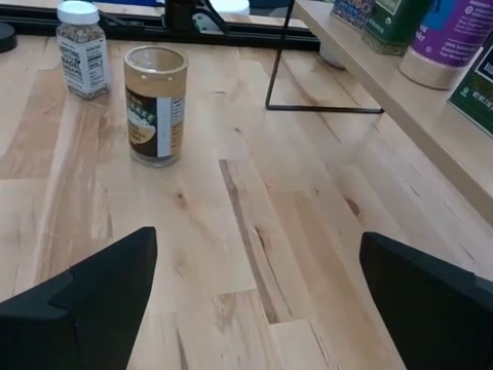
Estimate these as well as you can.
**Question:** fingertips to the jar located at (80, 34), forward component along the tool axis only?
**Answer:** 32.6 centimeters

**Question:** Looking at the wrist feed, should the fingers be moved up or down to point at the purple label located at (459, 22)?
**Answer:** Up

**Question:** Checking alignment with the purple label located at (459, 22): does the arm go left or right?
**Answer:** Right

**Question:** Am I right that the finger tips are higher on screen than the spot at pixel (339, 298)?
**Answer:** Yes

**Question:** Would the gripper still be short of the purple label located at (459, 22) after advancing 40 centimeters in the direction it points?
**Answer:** No

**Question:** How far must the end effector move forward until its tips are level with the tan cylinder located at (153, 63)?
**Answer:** 24.5 centimeters

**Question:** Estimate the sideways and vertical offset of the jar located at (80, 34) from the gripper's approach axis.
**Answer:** Left: 18.4 centimeters and up: 8.6 centimeters

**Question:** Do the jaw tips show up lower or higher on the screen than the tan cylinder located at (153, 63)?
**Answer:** Lower

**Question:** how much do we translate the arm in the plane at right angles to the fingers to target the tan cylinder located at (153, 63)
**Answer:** Left: 8.4 centimeters and up: 5.5 centimeters

